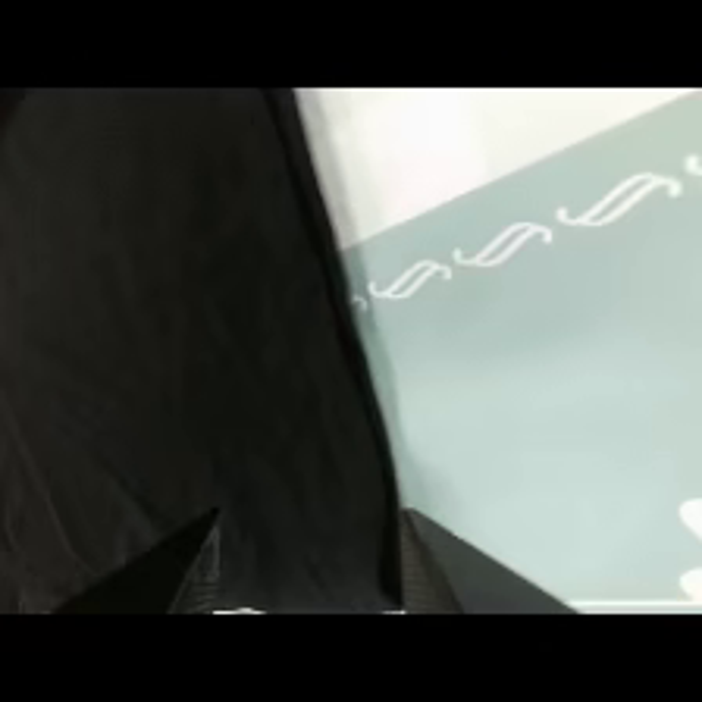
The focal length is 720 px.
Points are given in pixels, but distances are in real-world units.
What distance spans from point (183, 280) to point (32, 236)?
0.374 feet

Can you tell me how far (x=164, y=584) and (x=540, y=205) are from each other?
0.153m

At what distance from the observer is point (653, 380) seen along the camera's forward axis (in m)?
0.205

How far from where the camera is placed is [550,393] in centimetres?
22.5

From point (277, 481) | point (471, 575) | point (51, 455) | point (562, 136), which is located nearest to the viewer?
point (471, 575)

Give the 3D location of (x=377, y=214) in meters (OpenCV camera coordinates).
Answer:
(0.025, -0.061, 0.251)

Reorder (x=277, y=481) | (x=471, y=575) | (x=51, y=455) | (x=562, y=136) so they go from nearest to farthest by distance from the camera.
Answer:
(x=471, y=575), (x=562, y=136), (x=277, y=481), (x=51, y=455)

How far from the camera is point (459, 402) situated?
0.247 meters

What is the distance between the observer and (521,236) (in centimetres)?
21.9

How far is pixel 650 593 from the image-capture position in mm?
219

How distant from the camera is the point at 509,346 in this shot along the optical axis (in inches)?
9.05

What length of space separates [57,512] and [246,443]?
18.1 centimetres

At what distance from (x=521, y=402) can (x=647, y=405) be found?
3.7 cm

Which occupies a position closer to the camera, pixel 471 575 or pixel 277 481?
pixel 471 575

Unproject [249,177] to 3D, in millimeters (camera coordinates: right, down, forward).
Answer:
(-22, -83, 280)

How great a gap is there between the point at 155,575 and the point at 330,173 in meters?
0.166

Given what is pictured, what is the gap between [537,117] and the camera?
20.9 centimetres

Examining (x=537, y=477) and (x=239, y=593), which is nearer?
(x=537, y=477)

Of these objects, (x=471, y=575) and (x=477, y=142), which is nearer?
(x=471, y=575)

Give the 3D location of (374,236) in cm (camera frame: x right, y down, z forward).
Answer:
(2.5, -5.4, 25.3)

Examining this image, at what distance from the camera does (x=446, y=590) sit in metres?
0.155

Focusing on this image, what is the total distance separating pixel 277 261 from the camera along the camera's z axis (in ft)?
0.924

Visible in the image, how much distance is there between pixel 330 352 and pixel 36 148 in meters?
0.197
